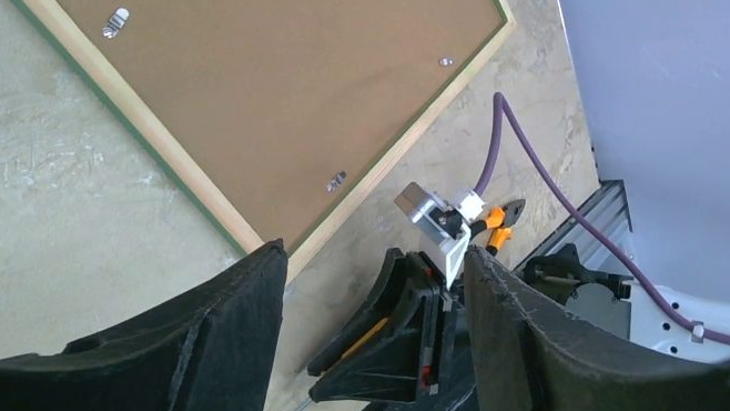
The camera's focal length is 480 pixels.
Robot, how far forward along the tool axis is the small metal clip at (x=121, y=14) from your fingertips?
213 mm.
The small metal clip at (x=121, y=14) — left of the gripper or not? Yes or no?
Yes.
